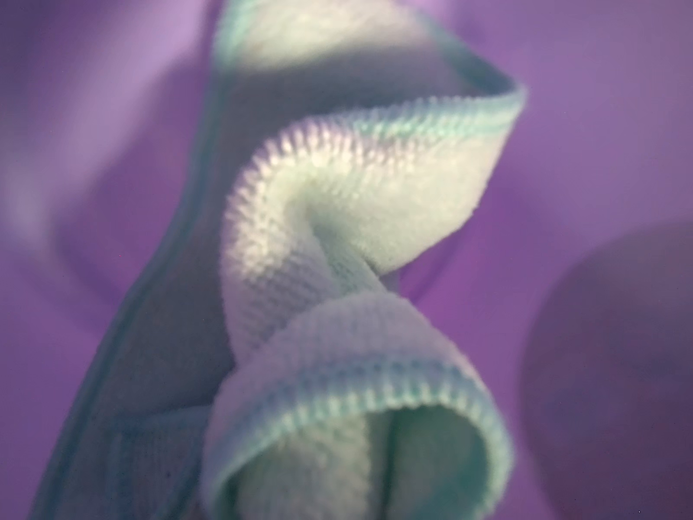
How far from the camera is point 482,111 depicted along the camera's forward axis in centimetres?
6.7

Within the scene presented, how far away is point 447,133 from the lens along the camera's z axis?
6.6cm

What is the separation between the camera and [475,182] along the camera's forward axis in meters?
0.078

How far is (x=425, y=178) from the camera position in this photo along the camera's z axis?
7.0 centimetres

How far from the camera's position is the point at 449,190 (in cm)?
7.5

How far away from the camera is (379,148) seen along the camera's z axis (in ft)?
0.210

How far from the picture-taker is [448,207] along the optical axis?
0.078 metres

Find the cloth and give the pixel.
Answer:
[349, 215]
